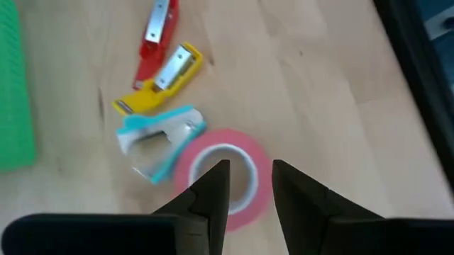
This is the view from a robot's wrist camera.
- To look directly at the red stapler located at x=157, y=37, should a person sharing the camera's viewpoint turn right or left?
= left
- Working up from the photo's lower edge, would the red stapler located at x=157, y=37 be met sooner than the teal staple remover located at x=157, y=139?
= no
